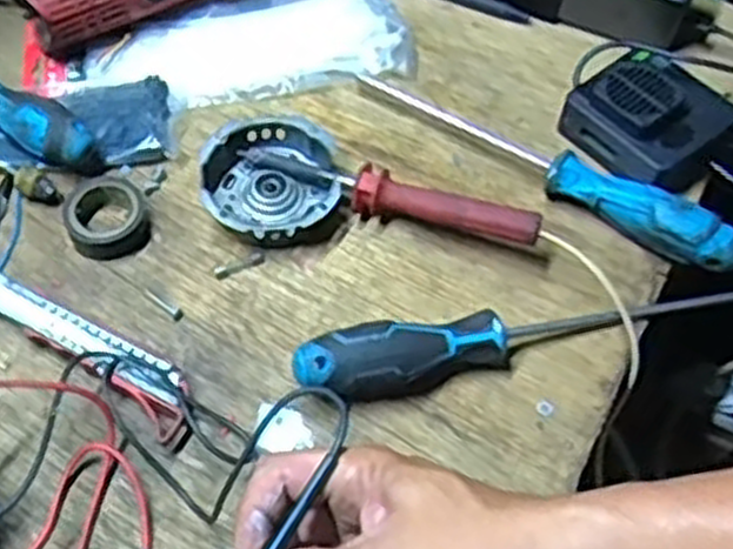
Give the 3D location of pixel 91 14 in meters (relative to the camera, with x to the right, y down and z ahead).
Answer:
(-0.186, -0.176, 0.608)

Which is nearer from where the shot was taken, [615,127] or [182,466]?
[182,466]

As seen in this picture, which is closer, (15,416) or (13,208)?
(15,416)

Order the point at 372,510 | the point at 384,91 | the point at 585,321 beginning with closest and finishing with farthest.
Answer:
the point at 372,510 < the point at 585,321 < the point at 384,91

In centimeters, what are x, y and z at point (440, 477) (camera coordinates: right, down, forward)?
(2.9, 8.5, 41.3)

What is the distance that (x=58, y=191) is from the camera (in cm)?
58.2

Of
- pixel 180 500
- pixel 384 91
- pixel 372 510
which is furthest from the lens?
pixel 384 91

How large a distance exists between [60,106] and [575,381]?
35.1cm

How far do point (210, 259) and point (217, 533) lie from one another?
0.163 metres

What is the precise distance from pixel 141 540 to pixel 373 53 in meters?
0.352

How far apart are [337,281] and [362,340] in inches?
2.87

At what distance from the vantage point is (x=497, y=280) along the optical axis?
1.849 ft

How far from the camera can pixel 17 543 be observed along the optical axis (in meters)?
0.471

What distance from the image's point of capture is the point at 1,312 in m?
0.521

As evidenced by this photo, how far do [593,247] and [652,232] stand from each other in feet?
0.111

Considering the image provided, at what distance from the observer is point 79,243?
55.5 centimetres

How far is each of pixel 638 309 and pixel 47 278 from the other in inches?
13.47

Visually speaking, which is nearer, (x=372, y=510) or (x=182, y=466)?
(x=372, y=510)

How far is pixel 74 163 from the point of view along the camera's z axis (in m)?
0.572

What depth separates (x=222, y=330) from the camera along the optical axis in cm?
53.9

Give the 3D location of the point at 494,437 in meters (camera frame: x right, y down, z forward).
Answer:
(0.065, 0.085, 0.516)

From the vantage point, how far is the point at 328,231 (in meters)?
0.575

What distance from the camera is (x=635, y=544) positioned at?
1.269 ft
